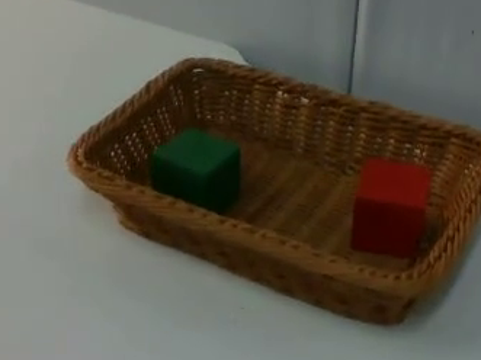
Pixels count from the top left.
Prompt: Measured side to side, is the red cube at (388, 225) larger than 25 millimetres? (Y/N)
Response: Y

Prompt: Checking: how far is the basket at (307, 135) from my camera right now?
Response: Measured from the camera, the basket at (307, 135) is 732 millimetres away.

